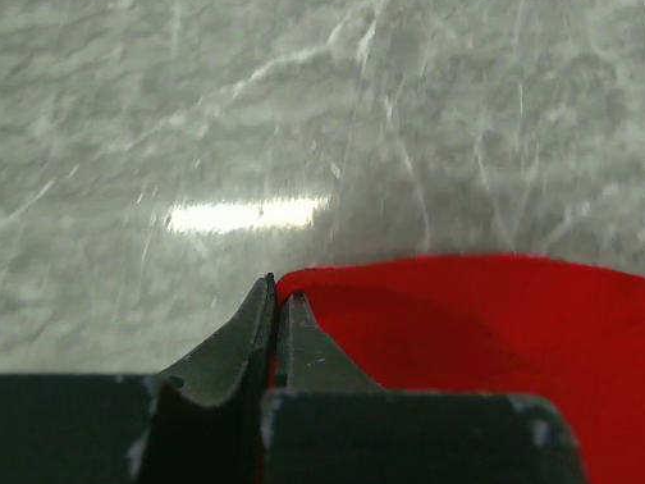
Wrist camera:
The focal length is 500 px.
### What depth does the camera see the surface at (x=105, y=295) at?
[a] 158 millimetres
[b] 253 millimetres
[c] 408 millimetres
b

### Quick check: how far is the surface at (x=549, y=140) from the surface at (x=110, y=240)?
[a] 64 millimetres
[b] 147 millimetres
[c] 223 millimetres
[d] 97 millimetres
c

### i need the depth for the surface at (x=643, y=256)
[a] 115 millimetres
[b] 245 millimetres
b

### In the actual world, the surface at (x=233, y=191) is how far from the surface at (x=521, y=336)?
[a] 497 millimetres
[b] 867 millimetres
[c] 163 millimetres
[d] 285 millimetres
c

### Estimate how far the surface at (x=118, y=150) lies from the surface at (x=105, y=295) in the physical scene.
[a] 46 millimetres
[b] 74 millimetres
b

